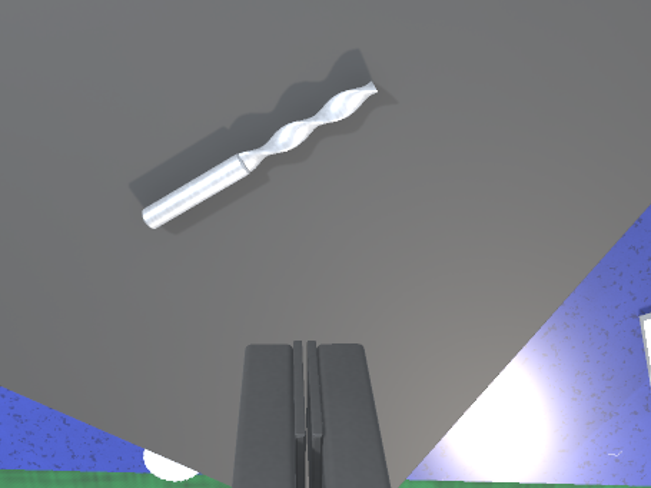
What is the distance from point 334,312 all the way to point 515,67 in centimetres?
8.8

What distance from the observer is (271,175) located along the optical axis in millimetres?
190

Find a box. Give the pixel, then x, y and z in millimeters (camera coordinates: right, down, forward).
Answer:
(319, 241), at (-2, -1, 200)

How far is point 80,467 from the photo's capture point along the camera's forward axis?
0.345 m

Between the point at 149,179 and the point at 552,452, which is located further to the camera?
the point at 552,452

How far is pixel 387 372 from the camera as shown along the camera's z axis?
221 mm

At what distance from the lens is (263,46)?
0.175 metres

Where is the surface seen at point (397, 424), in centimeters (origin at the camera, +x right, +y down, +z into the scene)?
(2.4, 6.1, 23.0)

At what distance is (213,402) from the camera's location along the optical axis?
223 millimetres

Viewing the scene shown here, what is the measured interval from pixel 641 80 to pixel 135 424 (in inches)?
7.29

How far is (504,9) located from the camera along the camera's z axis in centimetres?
17.5

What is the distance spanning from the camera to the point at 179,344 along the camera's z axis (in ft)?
0.696

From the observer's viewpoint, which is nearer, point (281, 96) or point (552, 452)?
point (281, 96)

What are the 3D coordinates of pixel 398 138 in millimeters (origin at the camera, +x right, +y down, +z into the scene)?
(20, -29, 188)

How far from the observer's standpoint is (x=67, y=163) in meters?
0.185

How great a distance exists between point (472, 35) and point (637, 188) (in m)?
0.067
